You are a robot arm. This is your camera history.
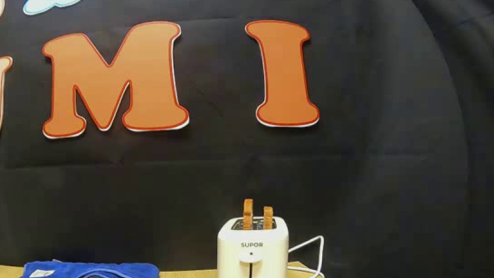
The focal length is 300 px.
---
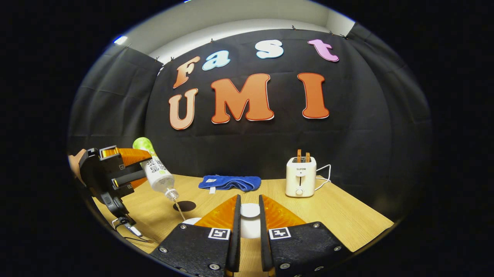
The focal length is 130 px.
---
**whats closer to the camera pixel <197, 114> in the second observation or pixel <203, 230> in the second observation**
pixel <203, 230> in the second observation

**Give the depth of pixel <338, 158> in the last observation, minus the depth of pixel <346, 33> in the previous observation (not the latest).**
-17 centimetres

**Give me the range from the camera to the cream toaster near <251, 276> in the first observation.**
around 40 centimetres

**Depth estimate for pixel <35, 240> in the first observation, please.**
around 54 centimetres

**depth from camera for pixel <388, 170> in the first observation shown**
around 64 centimetres

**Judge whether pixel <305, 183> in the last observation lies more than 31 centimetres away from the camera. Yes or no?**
yes

